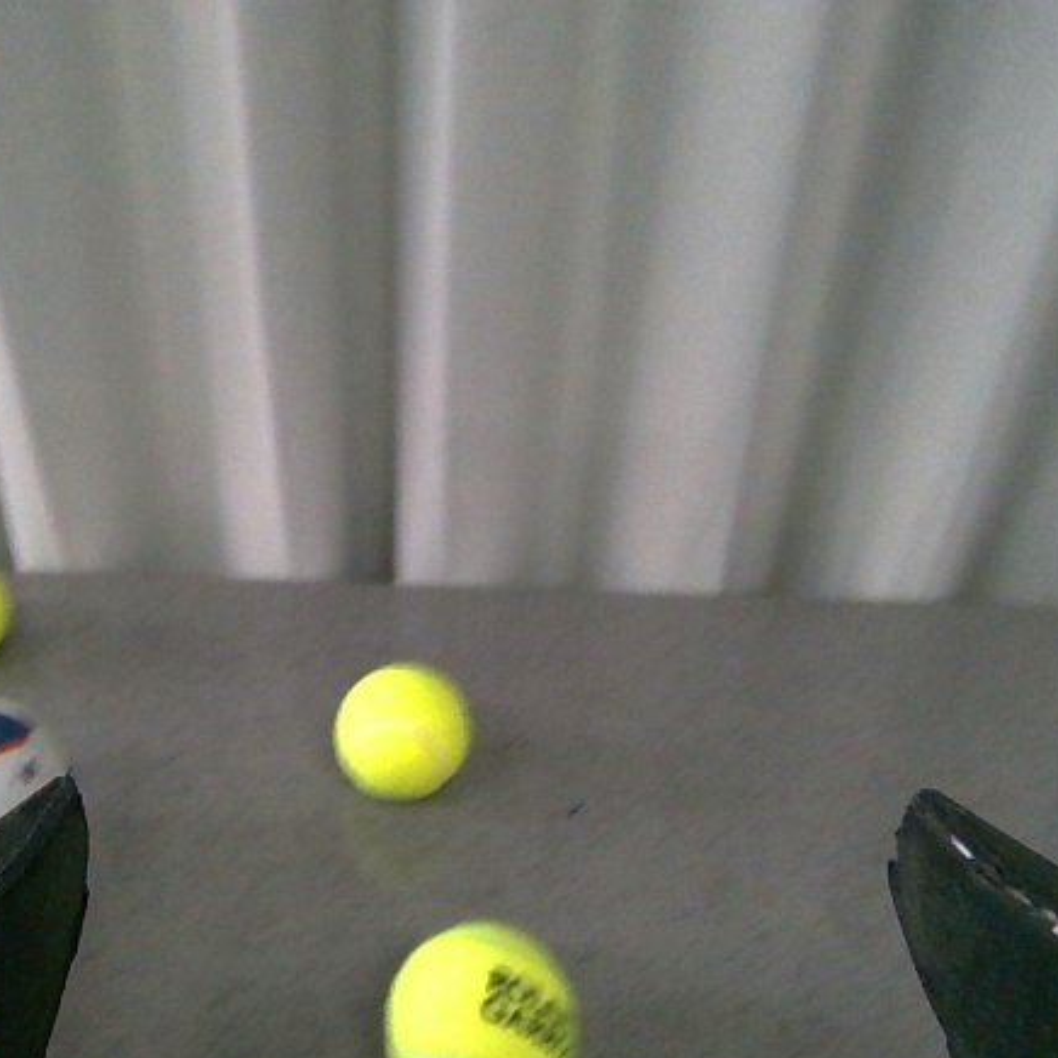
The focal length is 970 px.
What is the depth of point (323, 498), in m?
0.69
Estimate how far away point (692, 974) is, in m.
0.41
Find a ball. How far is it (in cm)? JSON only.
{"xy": [481, 1005], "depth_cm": 32.5}
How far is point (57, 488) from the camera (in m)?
0.68
